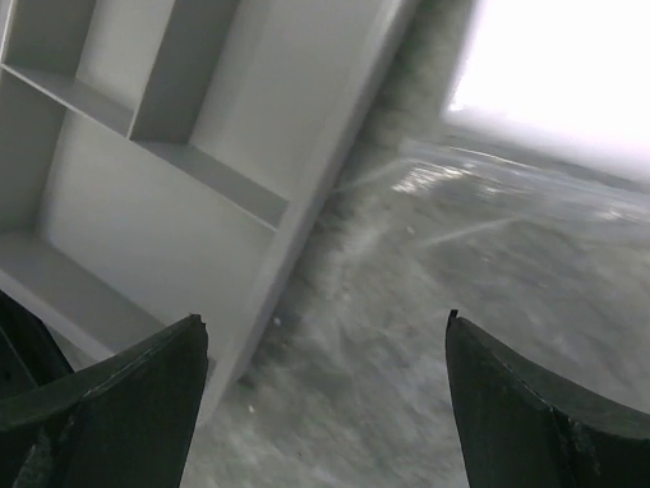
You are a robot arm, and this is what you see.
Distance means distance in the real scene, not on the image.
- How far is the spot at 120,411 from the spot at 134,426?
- 0.7 cm
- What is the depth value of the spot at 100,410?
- Roughly 8.5 cm.
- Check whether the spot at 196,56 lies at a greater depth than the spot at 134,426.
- yes
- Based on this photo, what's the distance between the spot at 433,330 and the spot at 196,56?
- About 13.5 cm.
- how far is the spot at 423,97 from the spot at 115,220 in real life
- They're about 14.8 cm apart.
